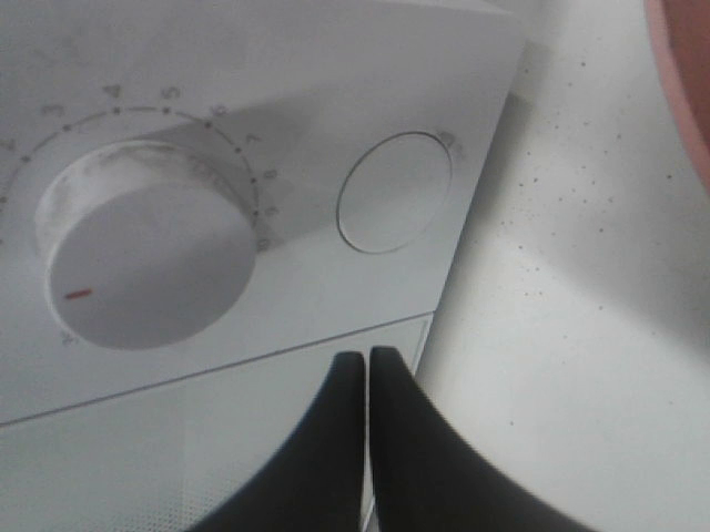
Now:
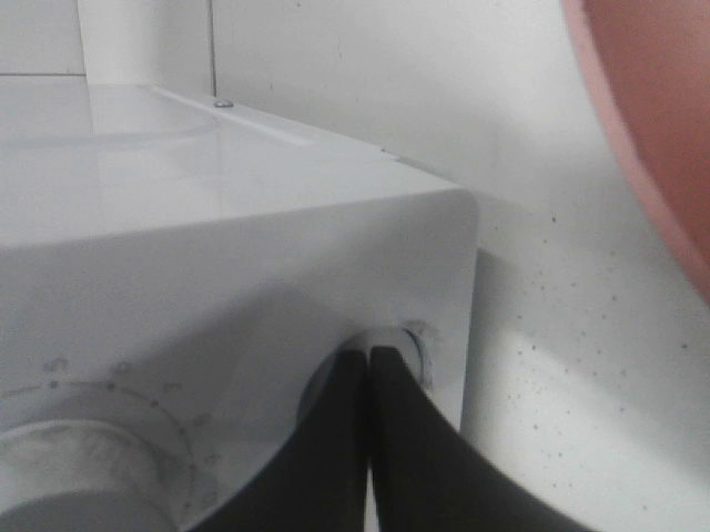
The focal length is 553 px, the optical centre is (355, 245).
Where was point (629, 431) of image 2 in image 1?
[603, 249]
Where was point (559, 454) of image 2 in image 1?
[537, 270]
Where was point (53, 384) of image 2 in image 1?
[166, 109]
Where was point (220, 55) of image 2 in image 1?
out of view
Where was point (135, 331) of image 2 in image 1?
[234, 80]
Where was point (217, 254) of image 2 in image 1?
[307, 25]
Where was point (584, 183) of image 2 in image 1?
[618, 31]
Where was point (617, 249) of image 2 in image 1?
[632, 94]
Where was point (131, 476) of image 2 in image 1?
[226, 192]
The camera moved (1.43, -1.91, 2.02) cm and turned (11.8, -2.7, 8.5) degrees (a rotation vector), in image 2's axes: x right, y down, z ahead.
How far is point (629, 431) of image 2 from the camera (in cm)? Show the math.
Match in image 1: (603, 249)
Lens distortion: small
Corrected for the turn = (603, 249) rotated by (-11.8, 2.7, -8.5) degrees = (646, 325)
Shift in y = 325 - 431 = -106 px
Pixels from centre = 325 - 245 = 80 px
Depth = (focal length * move down - pixels from centre * move ahead) / shift = (553 * (-1.91) - 80 * 2.02) / (-106) = (-1056.23 - 161.6) / (-106) = -1217.83 / (-106) = 11.5 cm
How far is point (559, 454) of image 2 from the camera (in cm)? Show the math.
Match in image 1: (537, 270)
Lens distortion: small
Corrected for the turn = (537, 270) rotated by (-11.8, 2.7, -8.5) degrees = (582, 357)
Shift in y = 357 - 454 = -97 px
Pixels from centre = 357 - 245 = 112 px
Depth = (focal length * move down - pixels from centre * move ahead) / shift = (553 * (-1.91) - 112 * 2.02) / (-97) = (-1056.23 - 226.24) / (-97) = -1282.47 / (-97) = 13.2 cm
